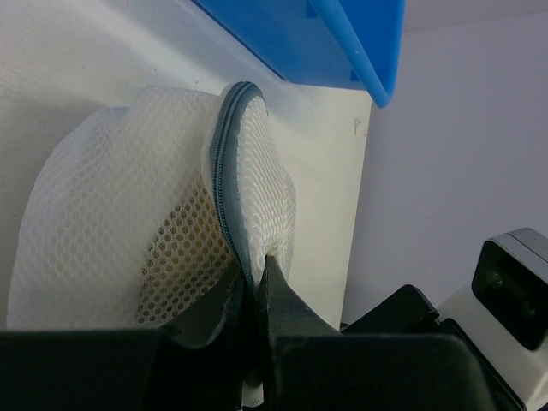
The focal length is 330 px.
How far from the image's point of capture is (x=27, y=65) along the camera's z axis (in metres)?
0.179

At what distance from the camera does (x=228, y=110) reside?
133mm

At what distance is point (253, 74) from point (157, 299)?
11.58 inches

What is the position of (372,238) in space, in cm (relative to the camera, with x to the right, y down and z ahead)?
(22.3, 7.2, 79.8)

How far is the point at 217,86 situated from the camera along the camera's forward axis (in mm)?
314

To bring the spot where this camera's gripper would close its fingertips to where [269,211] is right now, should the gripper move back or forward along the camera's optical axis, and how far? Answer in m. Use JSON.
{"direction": "back", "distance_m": 0.018}

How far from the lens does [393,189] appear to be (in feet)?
2.600

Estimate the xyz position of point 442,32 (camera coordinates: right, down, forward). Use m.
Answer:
(0.392, -0.422, 0.795)

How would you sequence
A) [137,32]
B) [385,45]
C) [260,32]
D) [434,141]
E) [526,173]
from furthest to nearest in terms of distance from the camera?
[434,141] > [526,173] > [385,45] > [260,32] > [137,32]

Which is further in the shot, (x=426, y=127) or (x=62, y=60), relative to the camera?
(x=426, y=127)

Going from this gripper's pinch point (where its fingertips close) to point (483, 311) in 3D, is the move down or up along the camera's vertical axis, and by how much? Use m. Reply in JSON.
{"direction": "down", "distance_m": 0.027}

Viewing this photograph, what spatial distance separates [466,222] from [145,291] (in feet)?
2.433

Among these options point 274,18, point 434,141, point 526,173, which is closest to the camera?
point 274,18

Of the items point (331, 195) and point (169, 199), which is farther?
point (331, 195)

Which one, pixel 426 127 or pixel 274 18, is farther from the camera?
pixel 426 127

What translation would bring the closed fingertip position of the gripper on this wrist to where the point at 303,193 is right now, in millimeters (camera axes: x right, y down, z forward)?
(44, -47, 359)

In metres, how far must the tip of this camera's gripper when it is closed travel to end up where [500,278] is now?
0.110

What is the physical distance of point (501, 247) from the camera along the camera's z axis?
0.147 meters

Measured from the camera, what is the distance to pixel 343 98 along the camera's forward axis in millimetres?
621

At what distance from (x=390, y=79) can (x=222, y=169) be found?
34.1 cm

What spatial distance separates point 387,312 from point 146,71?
234 millimetres

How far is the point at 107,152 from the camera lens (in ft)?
0.460

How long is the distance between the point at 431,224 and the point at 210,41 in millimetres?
631

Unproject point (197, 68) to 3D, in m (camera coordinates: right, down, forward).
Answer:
(-0.072, -0.122, 0.289)

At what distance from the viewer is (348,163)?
0.686 metres

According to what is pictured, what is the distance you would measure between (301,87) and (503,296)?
0.386m

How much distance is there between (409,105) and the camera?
805mm
